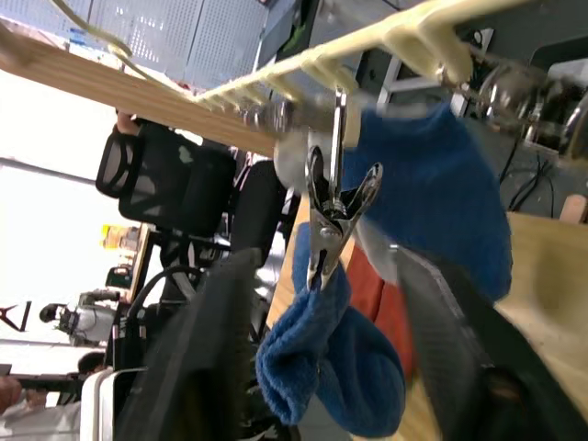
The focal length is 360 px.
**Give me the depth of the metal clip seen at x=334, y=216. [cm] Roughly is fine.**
11

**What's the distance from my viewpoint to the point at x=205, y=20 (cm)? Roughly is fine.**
147

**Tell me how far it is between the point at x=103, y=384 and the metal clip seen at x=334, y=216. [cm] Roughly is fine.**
14

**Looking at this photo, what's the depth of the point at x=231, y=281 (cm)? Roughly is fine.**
8

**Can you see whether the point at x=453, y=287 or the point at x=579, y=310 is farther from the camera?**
point at x=579, y=310

